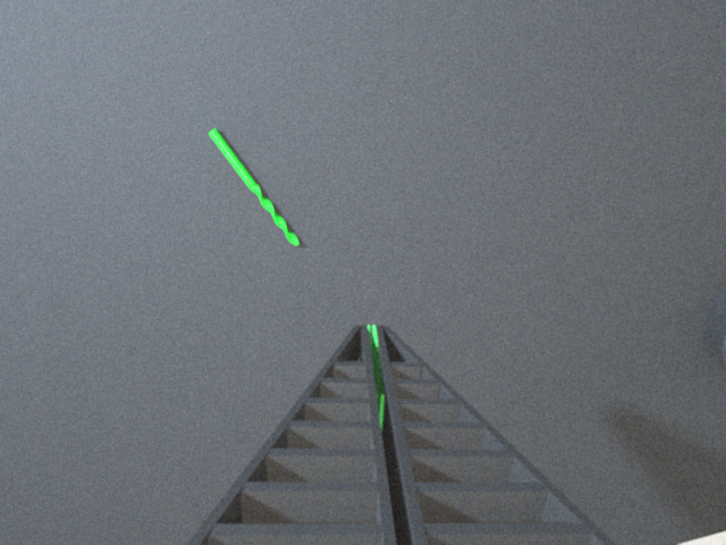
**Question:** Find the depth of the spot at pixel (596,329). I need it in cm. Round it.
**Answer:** 28 centimetres.

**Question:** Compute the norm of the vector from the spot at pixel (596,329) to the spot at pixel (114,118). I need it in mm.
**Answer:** 290 millimetres.

